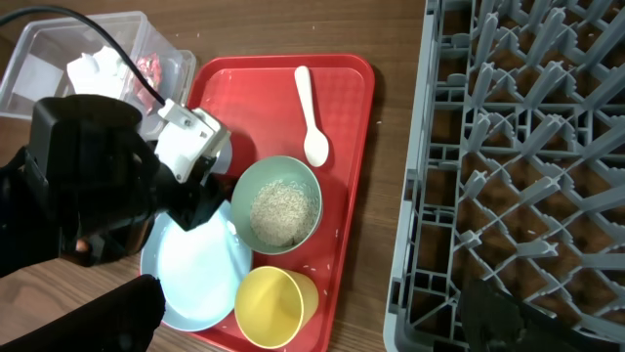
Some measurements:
What is the projected distance from the fingertips to the green bowl seen at [276, 167] along the approach direction?
Answer:
0.300 m
Should you shift left or right to be lined up with the green bowl seen at [276, 167]?
Answer:
left
Which side would I find the plate seen at [198, 259] on relative to my fingers, left or right?
Answer:
left
How far away along the pointing direction is the spoon seen at [315, 141] from the gripper fingertips?
Answer:
0.330 m
left/right distance from the fingertips to the spoon seen at [315, 141]
Answer:
right: 0.006 m
